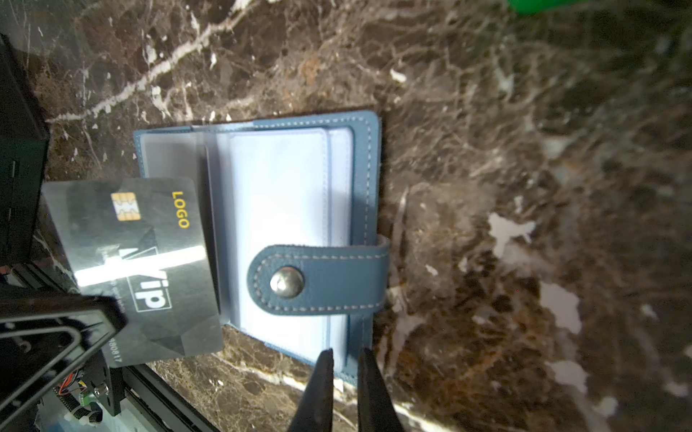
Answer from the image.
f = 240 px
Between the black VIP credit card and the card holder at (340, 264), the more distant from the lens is the black VIP credit card.
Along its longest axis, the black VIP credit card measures 84 mm.
